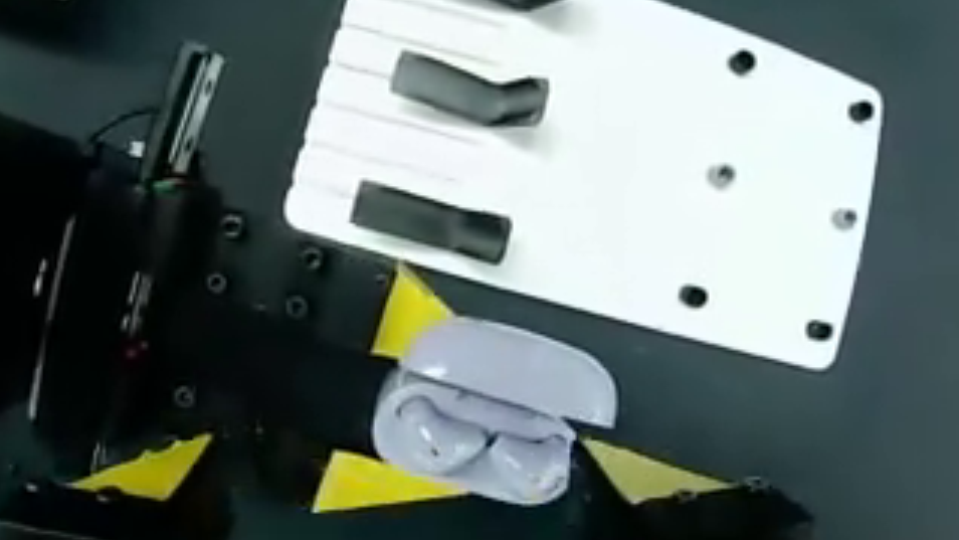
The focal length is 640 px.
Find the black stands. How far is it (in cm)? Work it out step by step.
Location: (465, 92)
Opposite edges: (394, 77), (542, 109)
Span in pixels = √((542 − 394)² + (109 − 77)²) = 151 px
Real span ≈ 6.6 cm
Depth = focal length × real span / span in pixels = 640 × 6.6 / 151 = 28.0 cm
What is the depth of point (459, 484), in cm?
13.6
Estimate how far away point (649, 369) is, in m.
0.293
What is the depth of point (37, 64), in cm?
32.8
